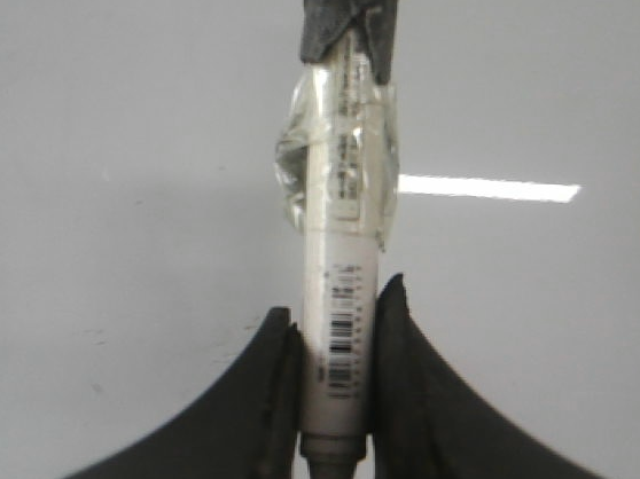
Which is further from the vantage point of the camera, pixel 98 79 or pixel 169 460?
pixel 98 79

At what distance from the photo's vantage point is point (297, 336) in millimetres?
116

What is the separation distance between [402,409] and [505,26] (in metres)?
0.170

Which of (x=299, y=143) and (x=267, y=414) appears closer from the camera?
(x=267, y=414)

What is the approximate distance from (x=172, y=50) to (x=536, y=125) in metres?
0.141

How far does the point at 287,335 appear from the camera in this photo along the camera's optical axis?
0.110 meters

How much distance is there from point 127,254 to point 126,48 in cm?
7.8

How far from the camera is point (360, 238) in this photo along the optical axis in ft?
0.366

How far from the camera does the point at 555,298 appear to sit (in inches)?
8.47

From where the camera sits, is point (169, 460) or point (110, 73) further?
point (110, 73)

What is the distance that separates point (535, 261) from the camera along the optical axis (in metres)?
0.215

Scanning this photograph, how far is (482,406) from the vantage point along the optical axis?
8.4 cm

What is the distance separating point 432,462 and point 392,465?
2.6 centimetres

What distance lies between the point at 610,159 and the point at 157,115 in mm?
173

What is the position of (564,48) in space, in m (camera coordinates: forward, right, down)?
(0.209, 0.093, -0.072)

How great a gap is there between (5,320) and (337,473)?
0.551 ft

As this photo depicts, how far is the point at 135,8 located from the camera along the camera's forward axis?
214 millimetres

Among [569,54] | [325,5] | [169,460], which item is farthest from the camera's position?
[569,54]

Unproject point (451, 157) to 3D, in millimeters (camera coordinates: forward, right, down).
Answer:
(213, 50, -31)

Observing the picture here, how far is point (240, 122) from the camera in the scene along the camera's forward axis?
21.5 cm

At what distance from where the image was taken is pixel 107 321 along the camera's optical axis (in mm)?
221

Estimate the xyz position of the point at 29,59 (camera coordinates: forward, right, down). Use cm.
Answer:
(21.6, -11.0, -6.8)

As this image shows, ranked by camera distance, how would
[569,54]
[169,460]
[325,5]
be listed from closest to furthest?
[169,460], [325,5], [569,54]
